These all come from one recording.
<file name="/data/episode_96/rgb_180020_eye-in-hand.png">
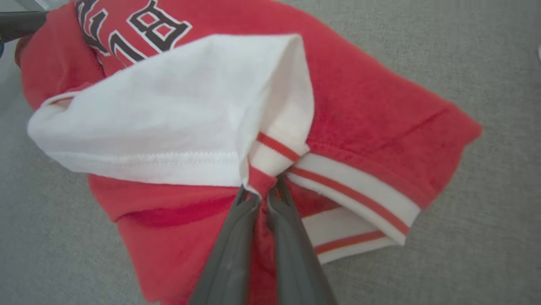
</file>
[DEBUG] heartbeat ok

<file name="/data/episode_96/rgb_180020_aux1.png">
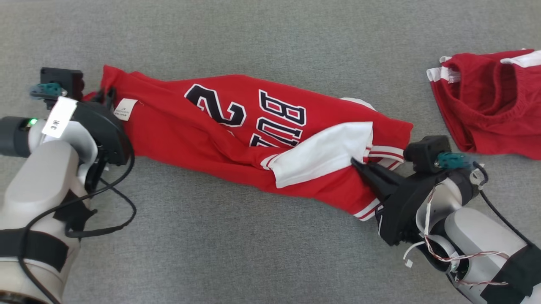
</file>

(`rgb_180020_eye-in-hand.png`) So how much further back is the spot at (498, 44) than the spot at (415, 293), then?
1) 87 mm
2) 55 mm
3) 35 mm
3
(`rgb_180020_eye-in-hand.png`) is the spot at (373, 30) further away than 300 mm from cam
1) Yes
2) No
2
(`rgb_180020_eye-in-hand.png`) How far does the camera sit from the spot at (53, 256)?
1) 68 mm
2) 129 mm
2
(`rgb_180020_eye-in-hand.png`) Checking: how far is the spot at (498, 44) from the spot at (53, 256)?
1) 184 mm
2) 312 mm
2
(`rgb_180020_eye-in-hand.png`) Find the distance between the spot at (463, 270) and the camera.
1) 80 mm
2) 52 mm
1
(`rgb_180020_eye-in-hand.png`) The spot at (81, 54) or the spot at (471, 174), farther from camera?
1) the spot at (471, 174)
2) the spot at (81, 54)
2
